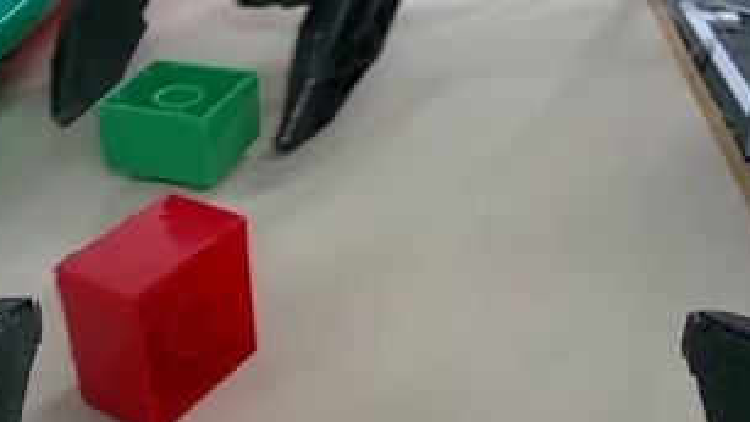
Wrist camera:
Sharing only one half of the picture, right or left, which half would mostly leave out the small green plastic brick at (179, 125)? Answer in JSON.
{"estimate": "right"}
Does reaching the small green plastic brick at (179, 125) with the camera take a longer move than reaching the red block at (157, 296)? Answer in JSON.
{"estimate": "yes"}
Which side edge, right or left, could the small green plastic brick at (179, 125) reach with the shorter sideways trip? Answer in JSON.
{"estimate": "left"}
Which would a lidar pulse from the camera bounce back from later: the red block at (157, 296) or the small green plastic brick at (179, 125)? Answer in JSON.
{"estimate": "the small green plastic brick"}
